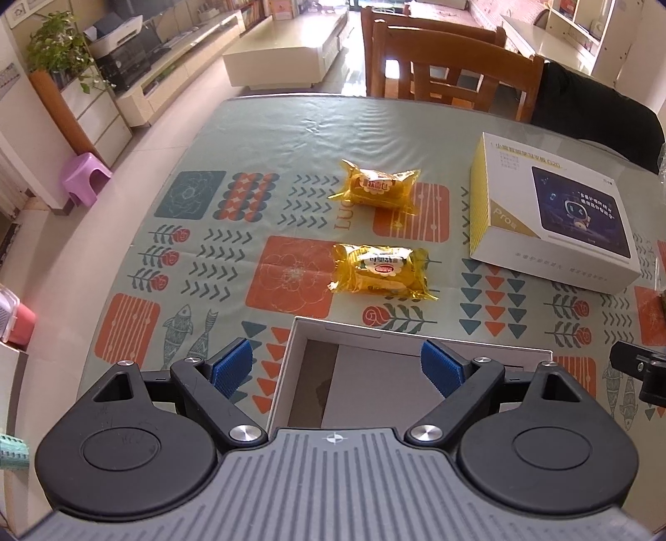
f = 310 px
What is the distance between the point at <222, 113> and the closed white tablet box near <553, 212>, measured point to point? 62 centimetres.
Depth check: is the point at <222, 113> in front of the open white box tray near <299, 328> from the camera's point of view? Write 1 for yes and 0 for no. 0
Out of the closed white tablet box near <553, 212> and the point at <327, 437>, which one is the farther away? The closed white tablet box near <553, 212>.
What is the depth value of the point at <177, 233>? 41 centimetres.
